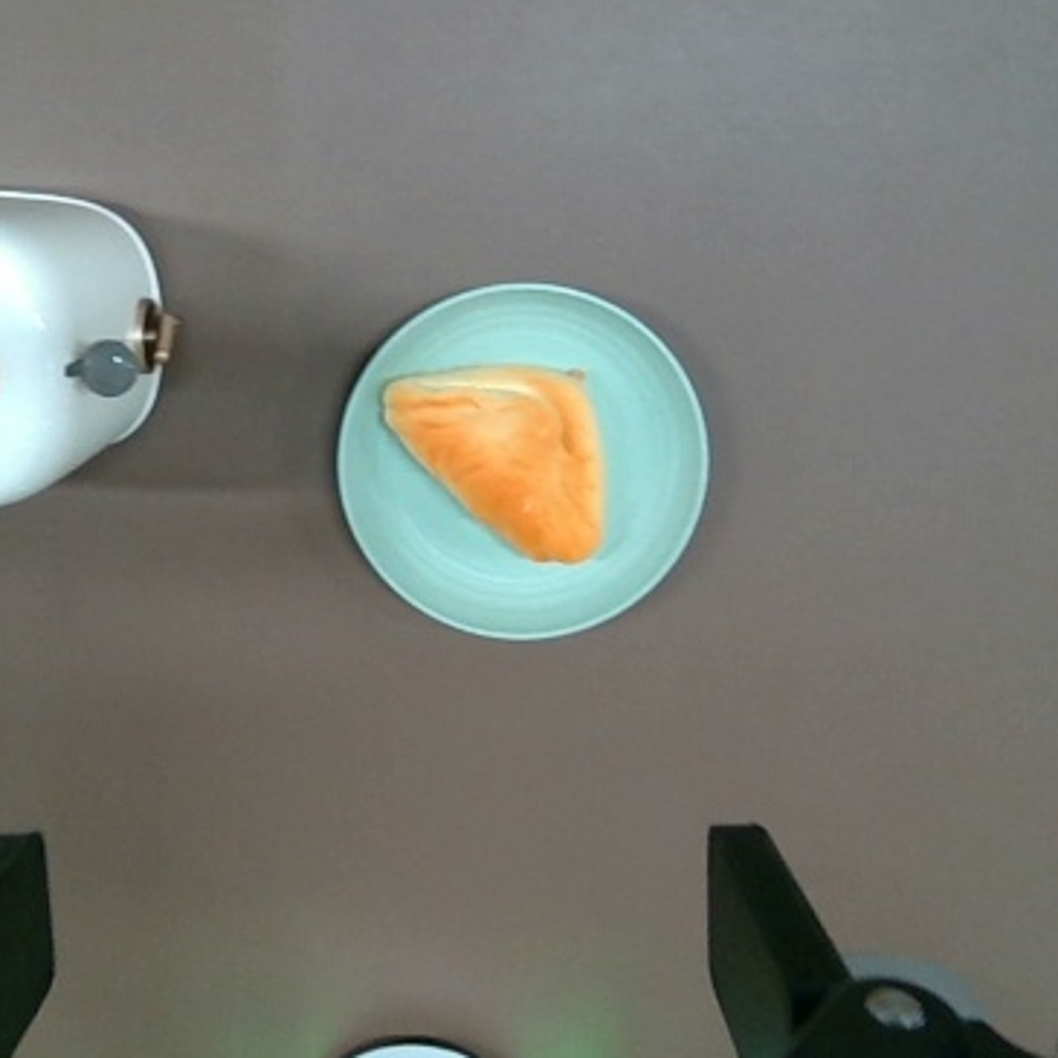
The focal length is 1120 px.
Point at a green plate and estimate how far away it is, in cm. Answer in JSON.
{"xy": [430, 549], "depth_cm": 63.0}
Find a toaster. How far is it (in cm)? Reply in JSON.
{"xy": [30, 357], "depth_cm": 45.6}
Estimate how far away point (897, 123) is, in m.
0.578
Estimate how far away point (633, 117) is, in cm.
58.1
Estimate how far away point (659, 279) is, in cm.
60.0
